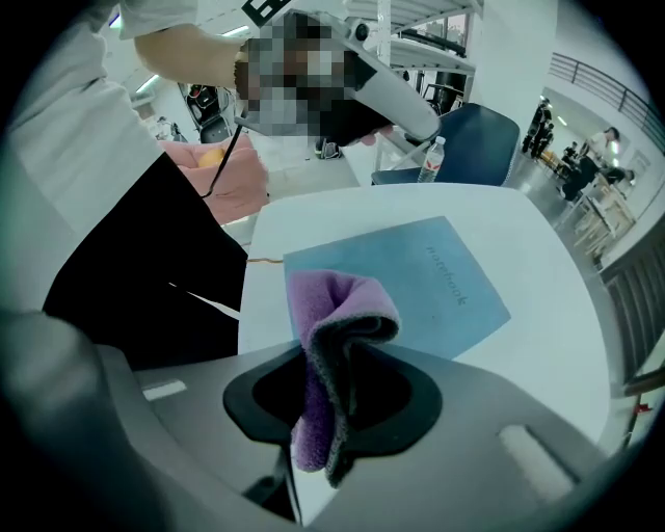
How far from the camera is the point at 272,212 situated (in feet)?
0.737

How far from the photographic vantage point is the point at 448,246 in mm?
168

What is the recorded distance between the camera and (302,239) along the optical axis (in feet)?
0.626

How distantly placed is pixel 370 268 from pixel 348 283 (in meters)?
0.051

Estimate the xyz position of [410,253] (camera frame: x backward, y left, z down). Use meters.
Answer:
(-0.167, -0.087, -0.011)

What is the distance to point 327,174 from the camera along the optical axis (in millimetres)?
1544

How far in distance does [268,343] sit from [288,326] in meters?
0.025

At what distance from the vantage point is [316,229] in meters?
0.198

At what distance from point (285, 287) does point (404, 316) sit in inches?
4.80

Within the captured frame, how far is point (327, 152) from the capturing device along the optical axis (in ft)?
5.401

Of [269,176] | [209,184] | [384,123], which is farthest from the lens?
[269,176]

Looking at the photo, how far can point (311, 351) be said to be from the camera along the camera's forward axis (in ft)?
0.279

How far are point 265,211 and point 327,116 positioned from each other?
0.160 m

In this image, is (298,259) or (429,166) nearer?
(298,259)

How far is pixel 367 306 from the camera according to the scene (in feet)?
0.306

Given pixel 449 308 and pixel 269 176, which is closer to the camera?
pixel 449 308

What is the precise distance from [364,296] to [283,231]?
0.486 feet

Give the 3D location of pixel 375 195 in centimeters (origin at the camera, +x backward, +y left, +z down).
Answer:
(-22.3, -6.3, -10.2)

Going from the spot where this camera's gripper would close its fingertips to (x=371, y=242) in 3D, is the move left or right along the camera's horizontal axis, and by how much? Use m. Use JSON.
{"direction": "right", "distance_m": 0.050}

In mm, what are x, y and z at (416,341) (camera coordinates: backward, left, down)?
(-121, -72, 69)

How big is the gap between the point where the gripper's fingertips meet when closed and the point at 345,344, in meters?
0.022

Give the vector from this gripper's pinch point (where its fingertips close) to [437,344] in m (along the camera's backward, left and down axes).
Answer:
(-0.010, -0.101, 0.021)

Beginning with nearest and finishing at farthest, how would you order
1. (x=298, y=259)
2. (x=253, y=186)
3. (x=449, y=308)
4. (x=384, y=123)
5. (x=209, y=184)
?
(x=384, y=123)
(x=449, y=308)
(x=298, y=259)
(x=209, y=184)
(x=253, y=186)

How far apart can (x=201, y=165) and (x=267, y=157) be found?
4.733 feet

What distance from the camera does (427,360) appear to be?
0.198ft

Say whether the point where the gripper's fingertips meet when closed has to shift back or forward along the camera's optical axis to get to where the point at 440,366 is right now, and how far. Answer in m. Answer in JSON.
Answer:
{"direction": "back", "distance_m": 0.054}

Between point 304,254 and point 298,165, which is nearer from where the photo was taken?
point 304,254
